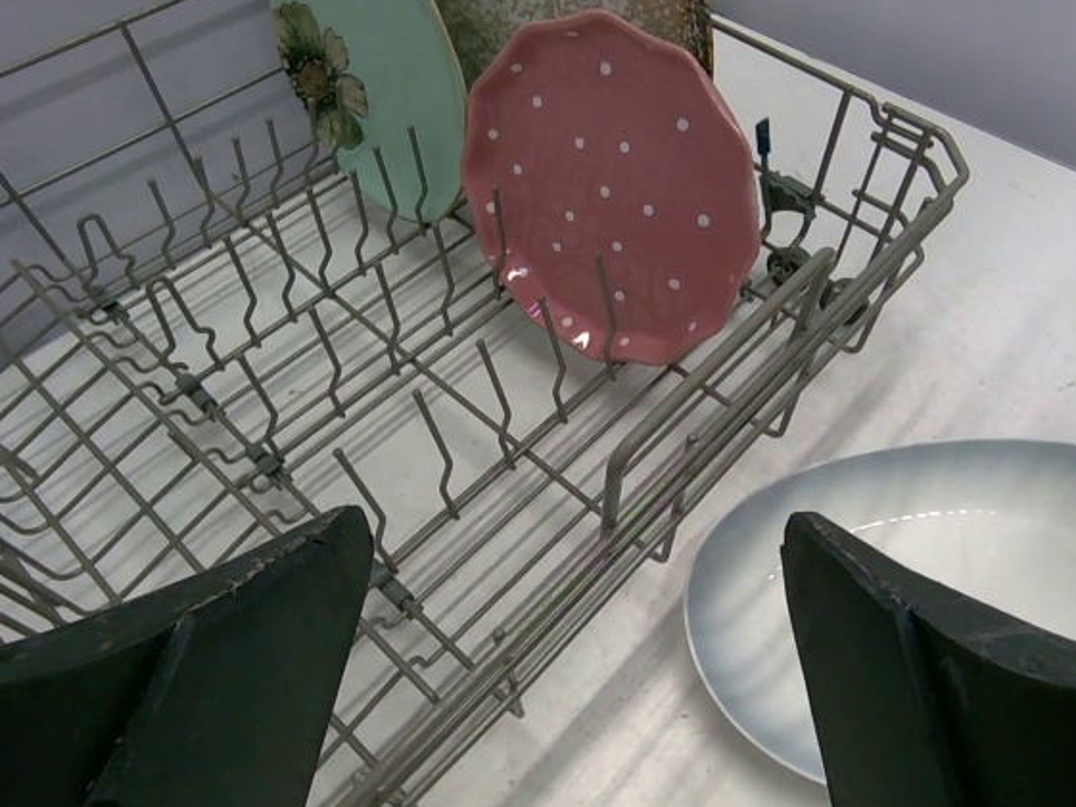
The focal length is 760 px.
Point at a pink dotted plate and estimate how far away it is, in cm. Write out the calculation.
Pixel: (610, 148)
Edges: (514, 37), (707, 337)
Span in the image = sqrt((707 - 514)^2 + (337 - 37)^2) = 357 px
True span ≈ 19.0 cm
Depth = focal length * true span / span in the image = 760 * 19.0 / 357 = 40.4 cm
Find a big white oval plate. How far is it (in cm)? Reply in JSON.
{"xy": [1029, 526], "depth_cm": 45.3}
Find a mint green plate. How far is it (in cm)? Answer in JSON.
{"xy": [365, 46], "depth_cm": 48.3}
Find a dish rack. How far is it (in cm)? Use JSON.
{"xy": [240, 363], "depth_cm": 47.0}
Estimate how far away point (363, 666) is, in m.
0.399
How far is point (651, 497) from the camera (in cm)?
28.9
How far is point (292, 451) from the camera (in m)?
0.462
